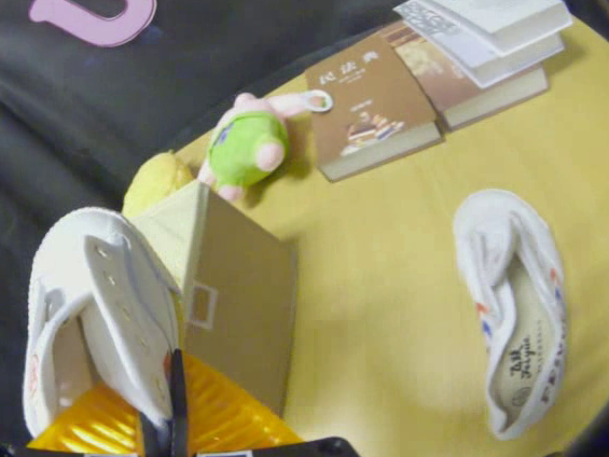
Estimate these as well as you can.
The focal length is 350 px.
Input: Do you think the plush toy at (246,144) or the yellow table at (397,359) is closer to the camera?
Output: The yellow table.
Input: Estimate how far the plush toy at (246,144) lies from the cardboard storage box at (239,306) in the physical scene.
Output: 271 millimetres.
Input: Give an estimate of the distance between the yellow table at (397,359) and pixel (43,137).
Output: 1126 millimetres.
Input: What is the true 3D distance from pixel (160,26) to pixel (373,378)?
Output: 896 millimetres.
Input: Say the depth of pixel (160,26).
Output: 678 millimetres.
Input: farther from camera: pixel (188,7) or the cardboard storage box at (239,306)?
Output: Pixel (188,7).
Input: Which is closer: pixel (374,429), pixel (43,137)?
Output: Pixel (374,429).
